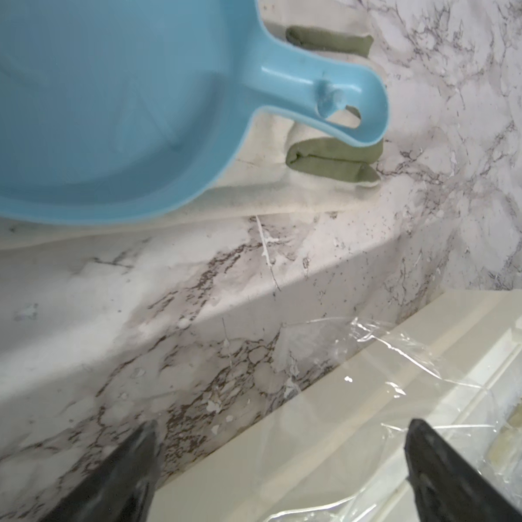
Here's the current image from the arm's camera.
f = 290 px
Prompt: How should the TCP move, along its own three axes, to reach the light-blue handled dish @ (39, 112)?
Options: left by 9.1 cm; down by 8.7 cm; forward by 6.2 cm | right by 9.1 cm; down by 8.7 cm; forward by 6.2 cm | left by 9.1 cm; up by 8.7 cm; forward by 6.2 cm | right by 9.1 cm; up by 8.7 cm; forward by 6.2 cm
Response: left by 9.1 cm; up by 8.7 cm; forward by 6.2 cm

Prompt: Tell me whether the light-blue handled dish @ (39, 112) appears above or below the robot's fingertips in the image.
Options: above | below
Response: above

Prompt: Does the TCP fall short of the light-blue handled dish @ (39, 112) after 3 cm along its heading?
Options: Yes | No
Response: Yes

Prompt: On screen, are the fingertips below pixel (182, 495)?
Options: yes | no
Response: no

